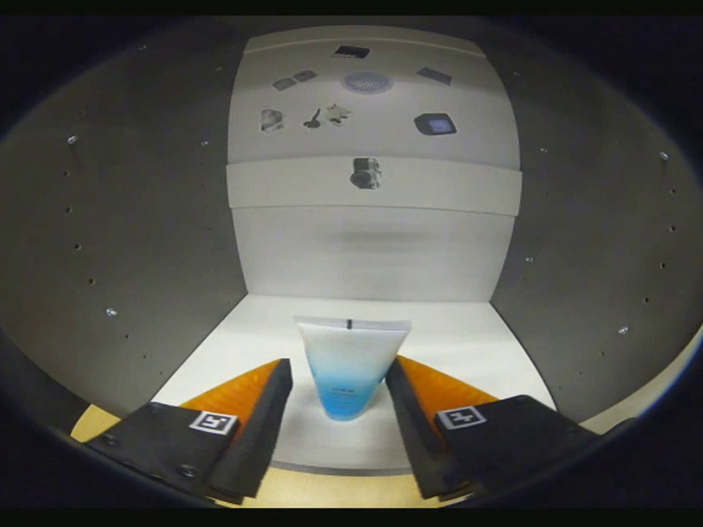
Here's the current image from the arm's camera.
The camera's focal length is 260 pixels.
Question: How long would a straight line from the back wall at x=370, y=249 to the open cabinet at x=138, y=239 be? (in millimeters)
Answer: Roughly 259 millimeters.

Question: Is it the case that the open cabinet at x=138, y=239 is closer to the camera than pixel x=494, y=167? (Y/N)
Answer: Y.

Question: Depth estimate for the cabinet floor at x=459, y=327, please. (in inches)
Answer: Roughly 11.1 inches.

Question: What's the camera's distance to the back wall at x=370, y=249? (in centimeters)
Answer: Roughly 33.0 centimeters.

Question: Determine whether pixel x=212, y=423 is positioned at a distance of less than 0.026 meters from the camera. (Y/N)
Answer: N.

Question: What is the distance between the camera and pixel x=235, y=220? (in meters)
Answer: Roughly 0.320 meters.

